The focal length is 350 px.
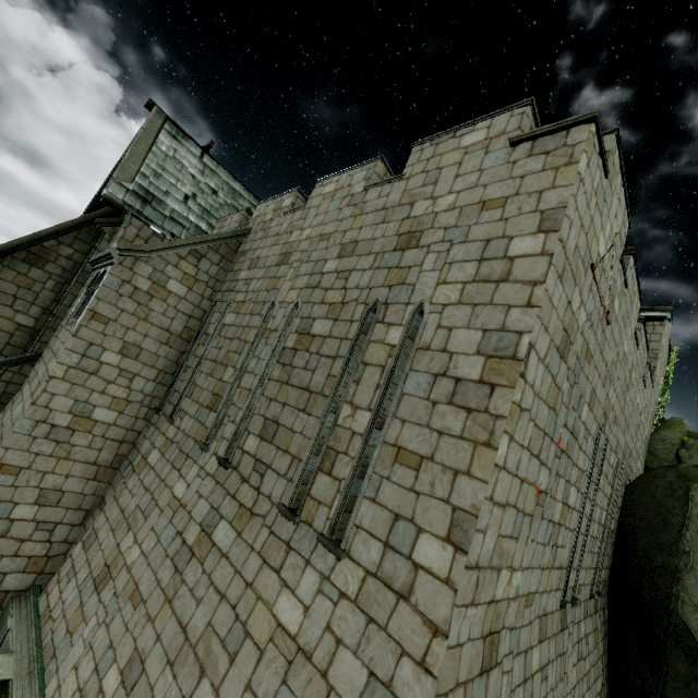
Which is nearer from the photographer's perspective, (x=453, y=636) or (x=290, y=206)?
(x=453, y=636)

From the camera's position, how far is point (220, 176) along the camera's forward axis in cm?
1711

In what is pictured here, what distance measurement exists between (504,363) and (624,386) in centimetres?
704

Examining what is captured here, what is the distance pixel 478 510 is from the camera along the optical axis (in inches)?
142

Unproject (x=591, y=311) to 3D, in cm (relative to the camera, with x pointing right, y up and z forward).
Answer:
(400, 62, 575)

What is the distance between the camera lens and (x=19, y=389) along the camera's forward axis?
34.8 ft

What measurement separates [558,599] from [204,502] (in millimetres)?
6706

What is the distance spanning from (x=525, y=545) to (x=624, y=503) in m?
8.96

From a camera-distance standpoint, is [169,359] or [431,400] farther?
[169,359]

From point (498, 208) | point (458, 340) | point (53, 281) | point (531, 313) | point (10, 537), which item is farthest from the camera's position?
point (53, 281)

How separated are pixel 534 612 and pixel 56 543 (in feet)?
34.1

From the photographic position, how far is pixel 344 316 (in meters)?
6.35

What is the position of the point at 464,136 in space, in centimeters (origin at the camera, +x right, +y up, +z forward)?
(210, 387, 636)

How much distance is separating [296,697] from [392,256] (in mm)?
6059

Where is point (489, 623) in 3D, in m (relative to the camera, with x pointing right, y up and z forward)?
(1.62, -3.16, 4.02)

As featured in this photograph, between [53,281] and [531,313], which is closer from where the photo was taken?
[531,313]

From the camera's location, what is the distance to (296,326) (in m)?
7.22

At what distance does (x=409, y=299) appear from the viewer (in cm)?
548

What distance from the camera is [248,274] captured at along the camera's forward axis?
9.92 m

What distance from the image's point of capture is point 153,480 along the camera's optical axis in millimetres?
7898

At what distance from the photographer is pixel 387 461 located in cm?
451

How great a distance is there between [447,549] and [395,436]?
1398 mm

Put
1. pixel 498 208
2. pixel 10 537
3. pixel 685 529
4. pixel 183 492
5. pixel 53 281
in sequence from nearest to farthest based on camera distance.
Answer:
pixel 498 208
pixel 183 492
pixel 10 537
pixel 685 529
pixel 53 281
